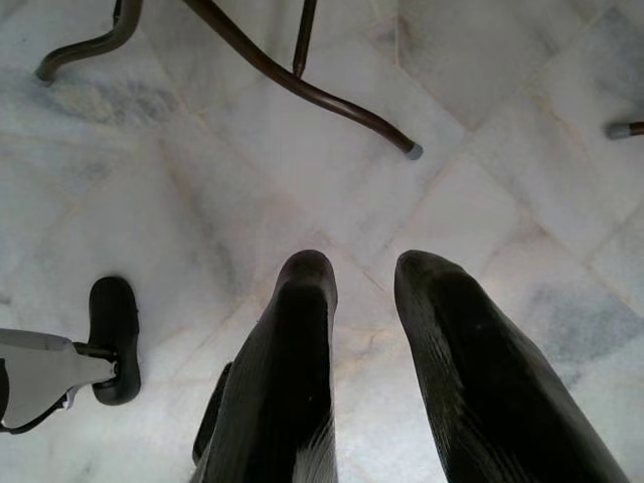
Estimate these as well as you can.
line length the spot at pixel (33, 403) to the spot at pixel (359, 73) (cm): 64
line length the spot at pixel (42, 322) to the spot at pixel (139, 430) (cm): 23
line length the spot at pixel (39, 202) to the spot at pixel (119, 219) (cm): 14
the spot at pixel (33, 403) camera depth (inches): 17
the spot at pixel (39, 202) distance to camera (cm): 67
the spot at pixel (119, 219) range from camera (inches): 26
